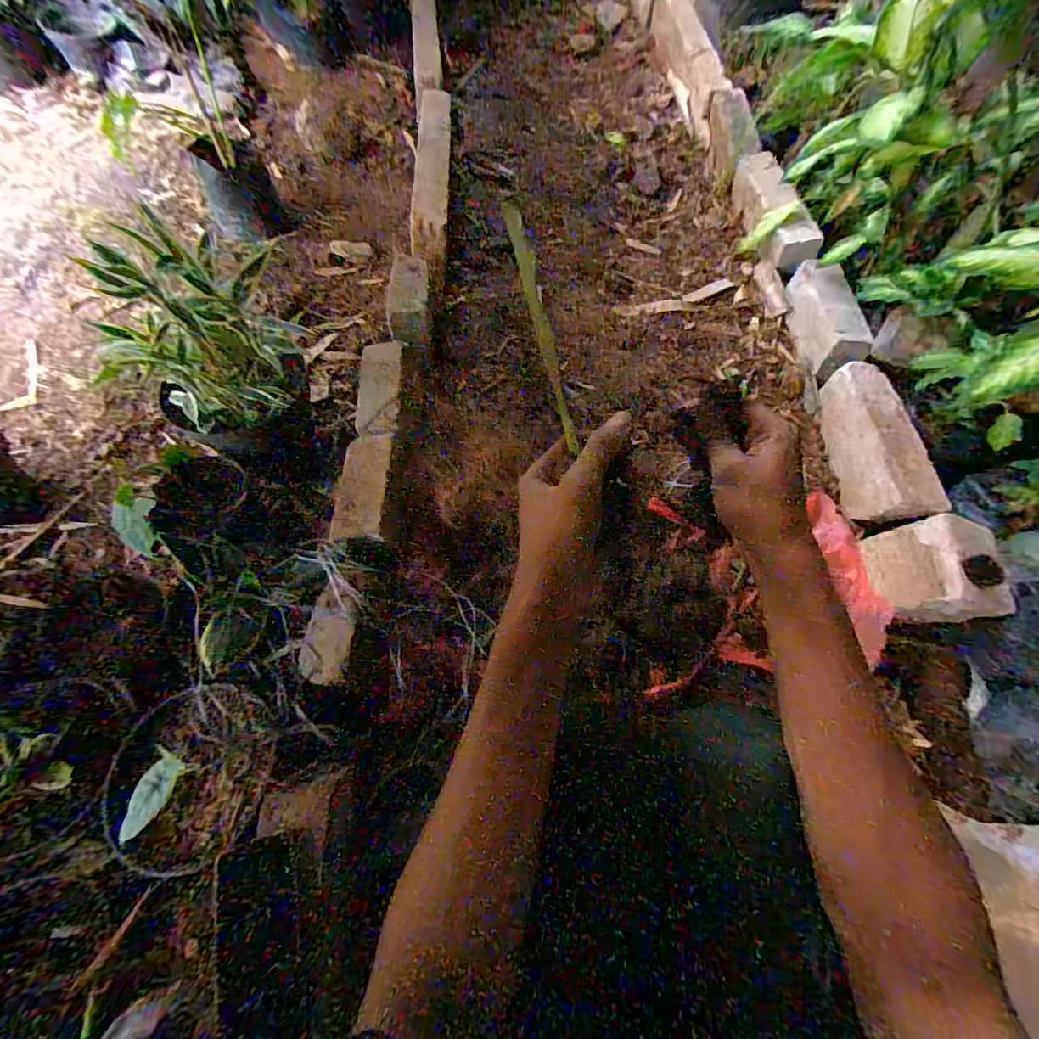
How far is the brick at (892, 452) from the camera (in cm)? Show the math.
Edge pixels: (842, 365), (910, 519)
True span ≈ 29.6 cm
Span in pixels = √((910 − 842)² + (519 − 365)²) = 168 px
Focal length ≈ 470 px
Distance from the camera = focal length × true span ÷ span in pixels = 470 × 29.6 ÷ 168 = 82.8 cm
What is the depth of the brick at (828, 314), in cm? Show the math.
Edge pixels: (803, 261), (852, 361)
True span ≈ 22.7 cm
Span in pixels = √((852 − 803)² + (361 − 261)²) = 111 px
Distance from the camera = focal length × true span ÷ span in pixels = 470 × 22.7 ÷ 111 = 96.1 cm
